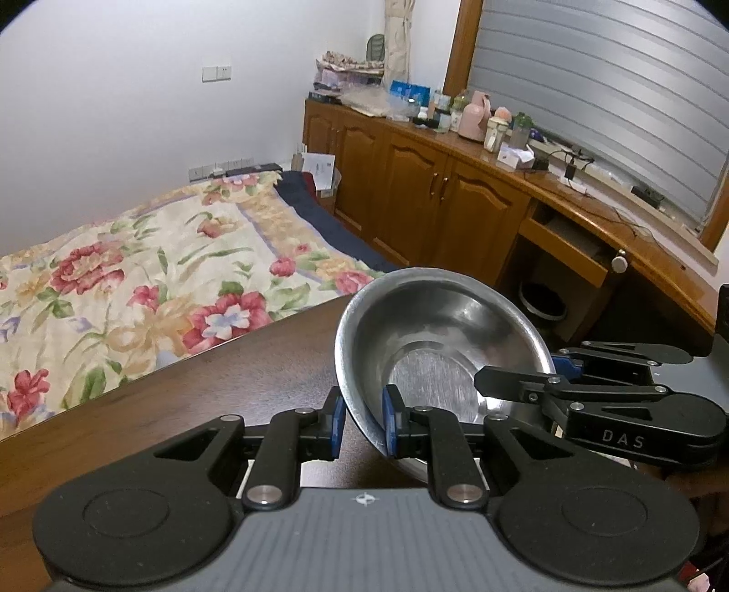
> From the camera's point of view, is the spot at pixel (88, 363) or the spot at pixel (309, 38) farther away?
spot at pixel (309, 38)
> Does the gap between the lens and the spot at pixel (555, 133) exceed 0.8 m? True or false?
true
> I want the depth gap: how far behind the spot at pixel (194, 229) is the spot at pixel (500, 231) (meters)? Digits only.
0.24
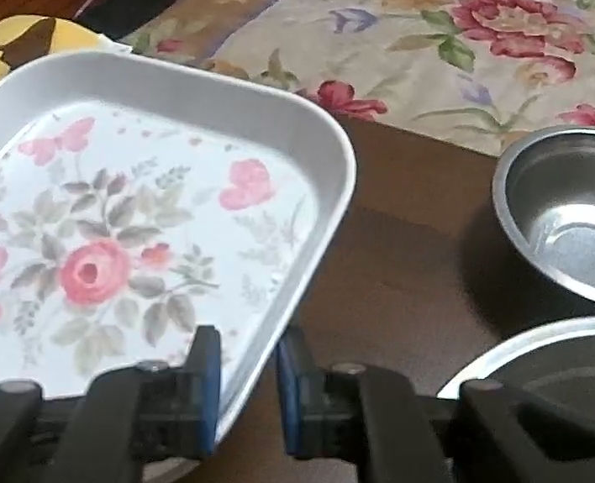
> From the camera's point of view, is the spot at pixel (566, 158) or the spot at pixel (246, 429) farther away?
spot at pixel (566, 158)
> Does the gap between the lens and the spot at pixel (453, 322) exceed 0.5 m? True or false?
false
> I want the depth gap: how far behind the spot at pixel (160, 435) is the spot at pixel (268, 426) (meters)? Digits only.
0.17
